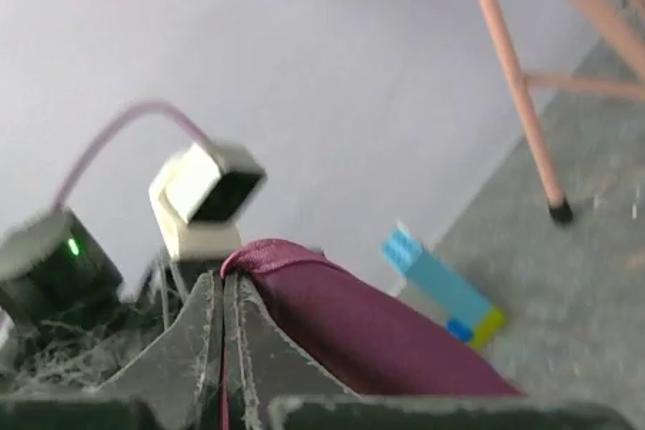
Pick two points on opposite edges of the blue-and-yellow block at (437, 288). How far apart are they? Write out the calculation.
Physical size ~ 13.3 cm
Endpoints: (386, 243), (492, 336)
Size in the image = sqrt((492 - 386)**2 + (336 - 243)**2) = 141 px
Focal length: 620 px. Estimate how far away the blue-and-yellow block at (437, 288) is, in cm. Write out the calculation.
Distance = focal length * physical size / size in the image = 620 * 13.3 / 141 = 58.5 cm
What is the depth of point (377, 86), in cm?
79.9
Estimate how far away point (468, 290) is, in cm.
57.6
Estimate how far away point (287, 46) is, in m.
0.771
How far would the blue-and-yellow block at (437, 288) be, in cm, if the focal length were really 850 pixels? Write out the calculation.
Distance = focal length * physical size / size in the image = 850 * 13.3 / 141 = 80.2 cm
